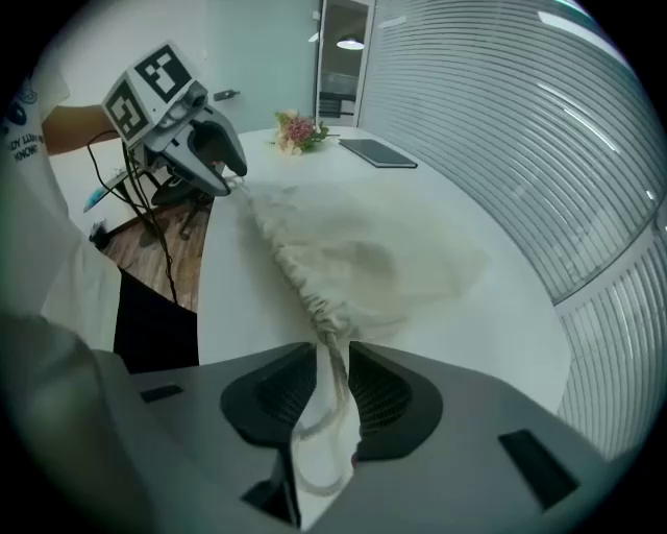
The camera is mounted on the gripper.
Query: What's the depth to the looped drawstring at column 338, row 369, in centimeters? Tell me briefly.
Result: That's 12.3 centimetres.
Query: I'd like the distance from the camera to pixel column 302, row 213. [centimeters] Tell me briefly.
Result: It's 21.3 centimetres away.
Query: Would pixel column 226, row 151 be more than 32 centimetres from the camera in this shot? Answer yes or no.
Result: no
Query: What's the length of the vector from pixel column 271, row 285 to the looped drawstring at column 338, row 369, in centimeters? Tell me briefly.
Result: It comes to 10.3 centimetres.
